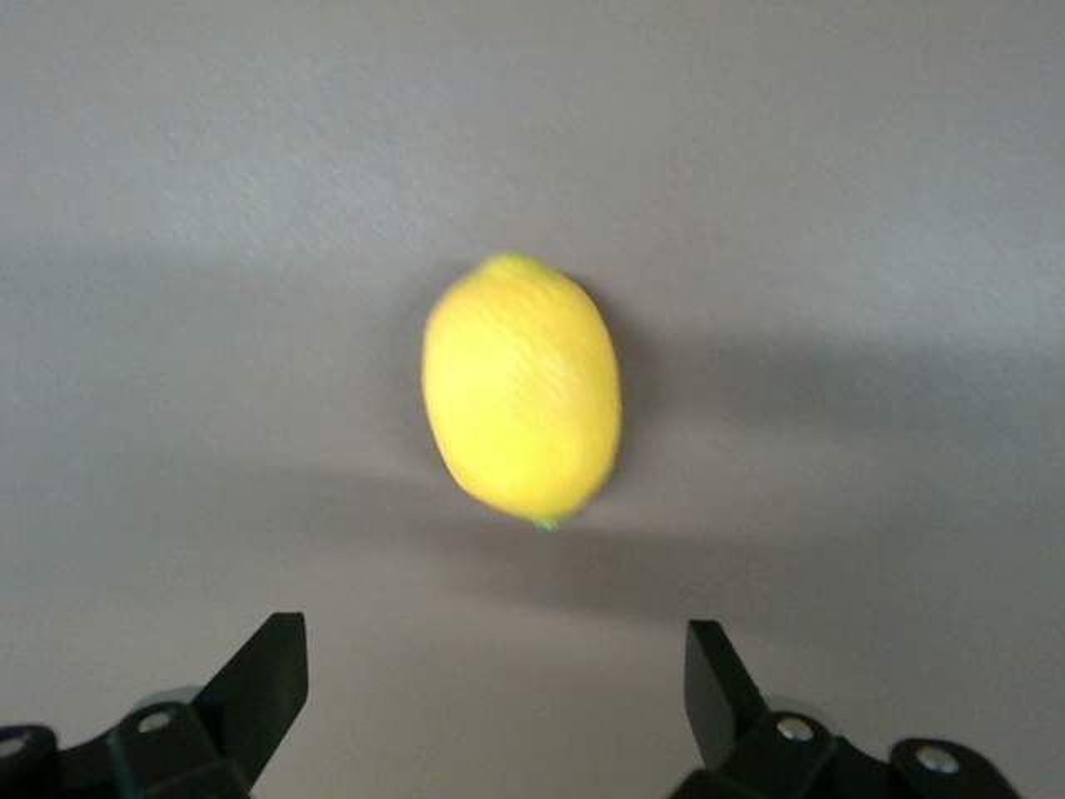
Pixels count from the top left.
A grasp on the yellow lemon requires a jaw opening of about 6.0 cm.
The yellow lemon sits 18.5 cm from the camera.
